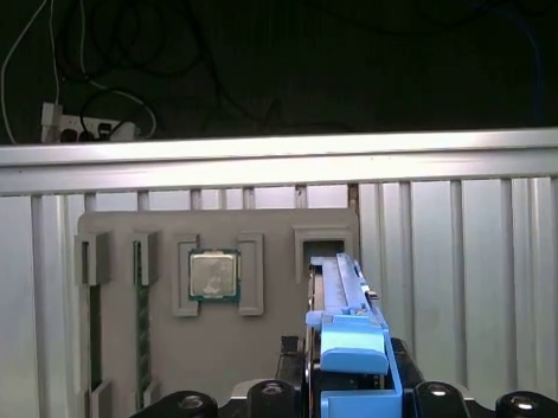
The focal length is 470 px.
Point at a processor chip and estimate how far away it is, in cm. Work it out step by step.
Position in the image: (213, 270)
Endpoints: (213, 251), (213, 300)
Size in the image = 300 − 251 = 49 px
Actual size ≈ 3.5 cm
Distance = focal length × actual size ÷ size in the image = 470 × 3.5 ÷ 49 = 33.6 cm
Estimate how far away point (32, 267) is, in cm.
34.7
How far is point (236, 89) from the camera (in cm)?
118.3
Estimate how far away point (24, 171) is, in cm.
34.7
